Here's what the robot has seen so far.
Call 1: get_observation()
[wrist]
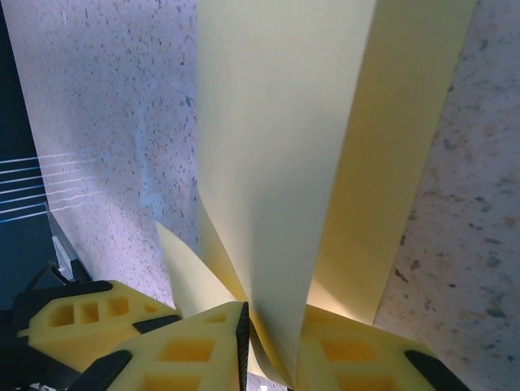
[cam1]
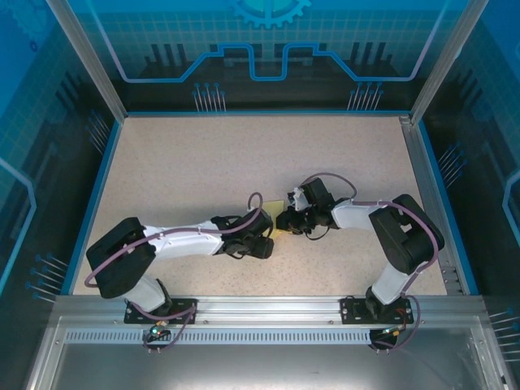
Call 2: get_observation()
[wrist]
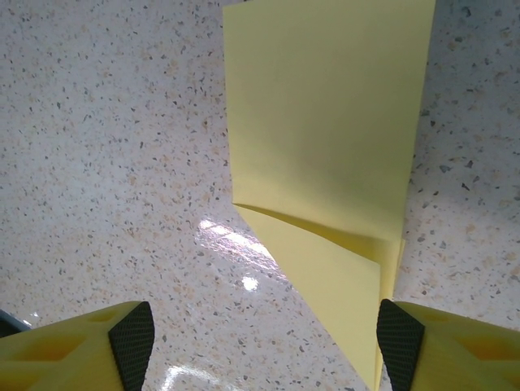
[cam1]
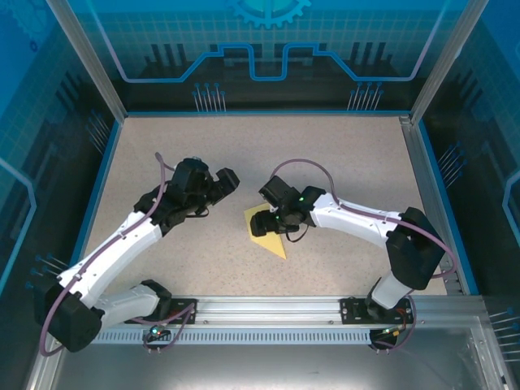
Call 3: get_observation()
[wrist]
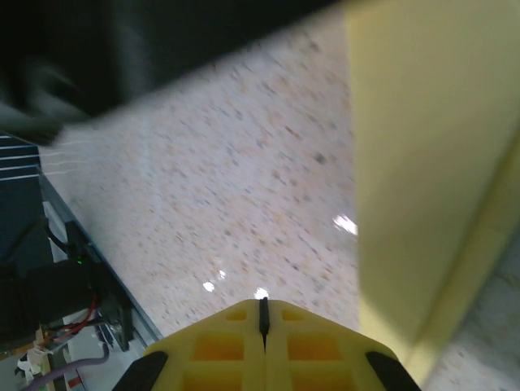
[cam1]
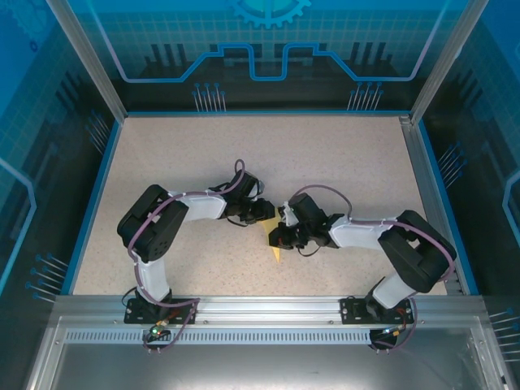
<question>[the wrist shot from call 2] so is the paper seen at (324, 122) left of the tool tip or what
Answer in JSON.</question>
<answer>{"estimate": false}</answer>
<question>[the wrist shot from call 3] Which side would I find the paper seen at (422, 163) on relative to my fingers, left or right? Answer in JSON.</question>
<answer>{"estimate": "right"}</answer>
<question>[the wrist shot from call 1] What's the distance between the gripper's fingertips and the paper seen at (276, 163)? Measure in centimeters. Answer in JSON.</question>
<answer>{"estimate_cm": 5}</answer>
